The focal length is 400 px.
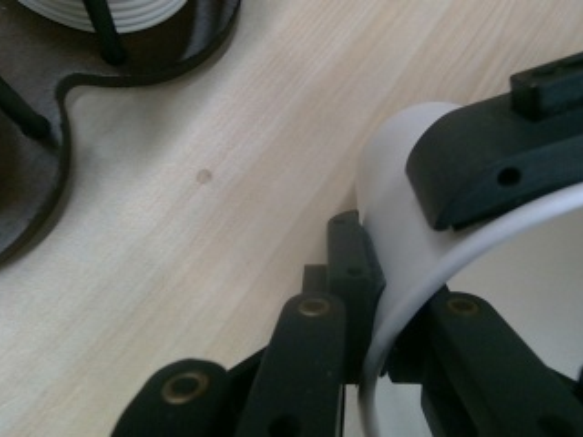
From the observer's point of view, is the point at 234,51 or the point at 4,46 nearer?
the point at 4,46

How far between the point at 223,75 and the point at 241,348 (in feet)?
0.383

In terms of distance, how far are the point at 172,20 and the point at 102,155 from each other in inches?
2.33

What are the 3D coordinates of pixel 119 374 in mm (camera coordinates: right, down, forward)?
(-64, 59, 155)

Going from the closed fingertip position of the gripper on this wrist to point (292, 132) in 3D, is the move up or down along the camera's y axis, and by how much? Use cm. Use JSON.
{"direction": "up", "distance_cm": 4.7}

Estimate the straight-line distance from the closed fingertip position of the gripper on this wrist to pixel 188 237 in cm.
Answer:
8.1

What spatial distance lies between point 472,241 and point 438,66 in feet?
0.569

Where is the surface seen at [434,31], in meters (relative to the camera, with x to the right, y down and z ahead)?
(0.077, -0.101, 0.206)

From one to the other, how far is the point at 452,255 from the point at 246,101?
13.4 centimetres

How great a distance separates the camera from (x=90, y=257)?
0.511 ft

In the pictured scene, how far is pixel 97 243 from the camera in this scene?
0.514ft

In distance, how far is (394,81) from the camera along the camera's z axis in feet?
0.647

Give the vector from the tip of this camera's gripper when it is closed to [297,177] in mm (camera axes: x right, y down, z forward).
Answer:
(-17, -26, 67)

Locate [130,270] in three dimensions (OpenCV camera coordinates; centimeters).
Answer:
(-6.2, 2.0, 15.9)

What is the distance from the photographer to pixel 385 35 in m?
0.198

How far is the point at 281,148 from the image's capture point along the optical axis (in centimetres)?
17.9

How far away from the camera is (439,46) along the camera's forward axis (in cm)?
20.7

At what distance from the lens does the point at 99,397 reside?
0.500ft

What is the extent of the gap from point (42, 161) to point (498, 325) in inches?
5.92

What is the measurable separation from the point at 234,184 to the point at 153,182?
0.032 m

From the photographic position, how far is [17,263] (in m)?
0.150

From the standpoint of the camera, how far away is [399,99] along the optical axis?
197mm

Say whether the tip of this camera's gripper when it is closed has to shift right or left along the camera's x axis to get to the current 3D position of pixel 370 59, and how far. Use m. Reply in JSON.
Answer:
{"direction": "right", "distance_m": 0.020}

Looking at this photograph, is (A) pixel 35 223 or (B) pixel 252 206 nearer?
(A) pixel 35 223

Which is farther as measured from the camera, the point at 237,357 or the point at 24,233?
the point at 237,357
